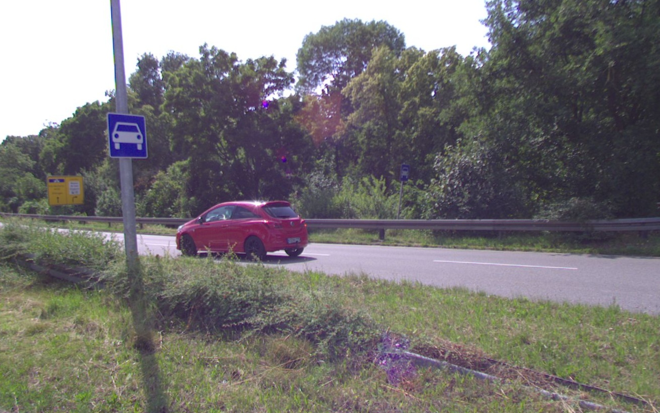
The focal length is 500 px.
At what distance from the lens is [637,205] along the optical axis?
50.4 feet

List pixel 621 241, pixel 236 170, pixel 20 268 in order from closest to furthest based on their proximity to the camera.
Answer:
pixel 20 268, pixel 621 241, pixel 236 170

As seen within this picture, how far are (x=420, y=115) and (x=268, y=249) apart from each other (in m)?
27.5

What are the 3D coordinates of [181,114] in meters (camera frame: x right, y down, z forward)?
(-7.66, -4.61, 25.38)

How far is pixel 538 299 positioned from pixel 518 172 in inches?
439

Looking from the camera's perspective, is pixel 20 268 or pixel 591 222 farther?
pixel 591 222

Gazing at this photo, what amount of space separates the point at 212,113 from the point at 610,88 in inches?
708

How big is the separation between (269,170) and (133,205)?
1642cm

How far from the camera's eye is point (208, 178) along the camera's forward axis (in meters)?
27.6

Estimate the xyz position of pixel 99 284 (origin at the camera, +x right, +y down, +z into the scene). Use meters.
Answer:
(-3.31, 1.08, 6.97)

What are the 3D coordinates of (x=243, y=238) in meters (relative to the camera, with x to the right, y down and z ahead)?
(-2.13, 0.76, 12.13)

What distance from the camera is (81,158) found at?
7514cm

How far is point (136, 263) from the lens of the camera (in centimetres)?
577

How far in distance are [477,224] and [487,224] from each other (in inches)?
12.1

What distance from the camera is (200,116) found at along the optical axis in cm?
2661

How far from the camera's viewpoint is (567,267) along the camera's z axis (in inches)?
408

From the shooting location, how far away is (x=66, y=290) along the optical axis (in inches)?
273

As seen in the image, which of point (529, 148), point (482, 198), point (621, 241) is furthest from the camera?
point (529, 148)

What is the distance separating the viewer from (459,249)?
600 inches

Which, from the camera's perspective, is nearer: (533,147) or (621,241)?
(621,241)

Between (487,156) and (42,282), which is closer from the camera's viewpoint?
(42,282)

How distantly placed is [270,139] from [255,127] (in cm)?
89

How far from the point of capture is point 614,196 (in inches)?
590
